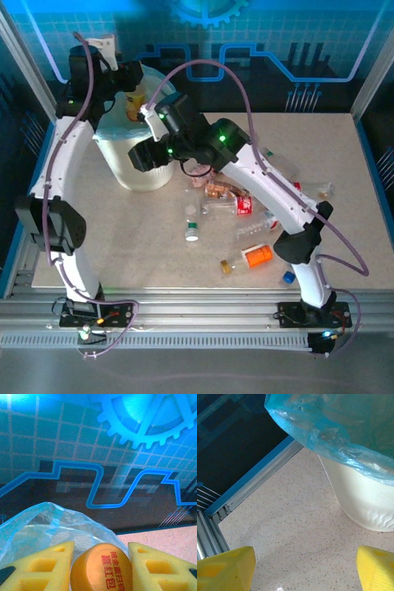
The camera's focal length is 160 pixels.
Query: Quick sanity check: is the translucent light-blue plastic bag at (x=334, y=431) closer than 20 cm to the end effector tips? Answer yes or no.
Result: yes
